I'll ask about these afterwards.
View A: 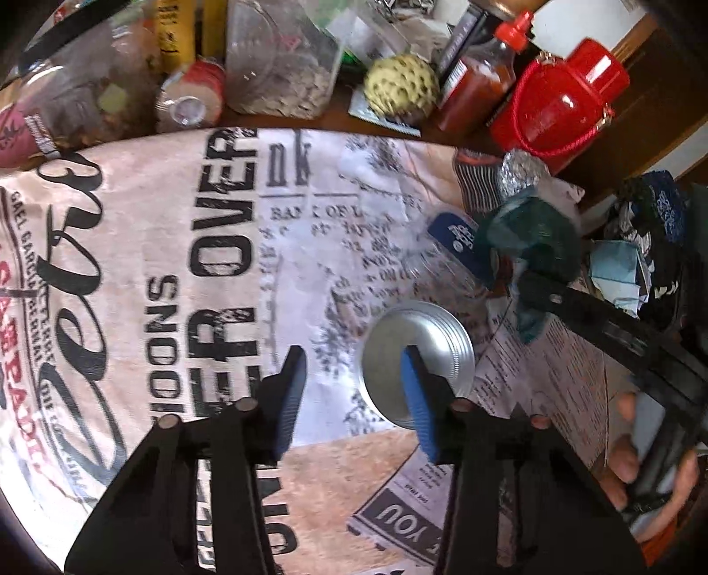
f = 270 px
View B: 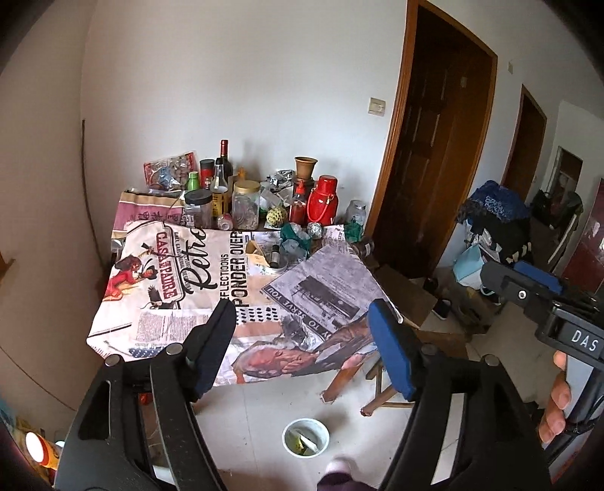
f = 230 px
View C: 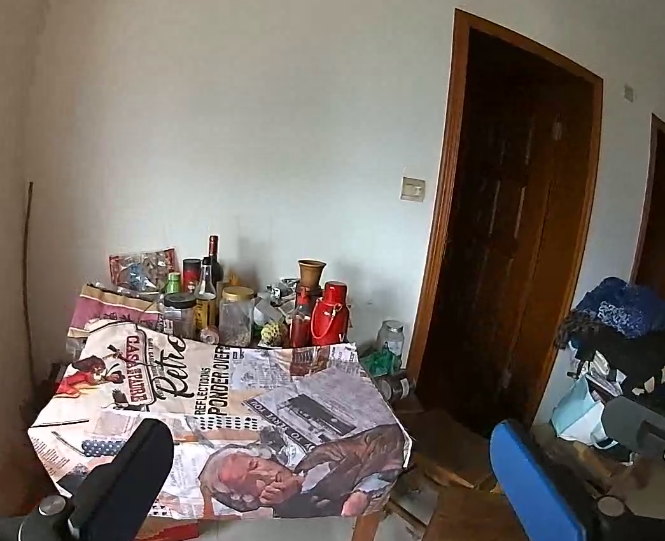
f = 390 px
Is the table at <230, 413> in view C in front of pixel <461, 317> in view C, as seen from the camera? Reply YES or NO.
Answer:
YES
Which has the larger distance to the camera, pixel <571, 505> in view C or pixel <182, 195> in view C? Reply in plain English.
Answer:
From the camera's viewpoint, the farther of pixel <571, 505> in view C and pixel <182, 195> in view C is pixel <182, 195> in view C.
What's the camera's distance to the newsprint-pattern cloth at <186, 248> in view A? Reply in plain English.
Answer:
The camera's distance to the newsprint-pattern cloth at <186, 248> in view A comes out to 0.135 metres.
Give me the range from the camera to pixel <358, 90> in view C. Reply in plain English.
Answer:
The distance from the camera to pixel <358, 90> in view C is 1.239 metres.
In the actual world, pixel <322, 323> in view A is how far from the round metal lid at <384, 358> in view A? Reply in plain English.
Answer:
The 3D distance between pixel <322, 323> in view A and the round metal lid at <384, 358> in view A comes to 0.039 metres.
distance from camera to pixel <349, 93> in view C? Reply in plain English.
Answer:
Pixel <349, 93> in view C has a depth from the camera of 1.236 metres.
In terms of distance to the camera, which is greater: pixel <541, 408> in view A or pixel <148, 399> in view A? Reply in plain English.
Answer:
Of the two, pixel <541, 408> in view A and pixel <148, 399> in view A, the farther is pixel <541, 408> in view A.
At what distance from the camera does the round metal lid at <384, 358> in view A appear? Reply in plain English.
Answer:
The depth of the round metal lid at <384, 358> in view A is 0.141 metres.
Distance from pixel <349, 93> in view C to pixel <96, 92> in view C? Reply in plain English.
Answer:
Measured in 3D, the distance from pixel <96, 92> in view C to pixel <349, 93> in view C is 0.859 metres.
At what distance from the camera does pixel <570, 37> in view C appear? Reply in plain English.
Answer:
Pixel <570, 37> in view C appears at a camera distance of 1.313 metres.
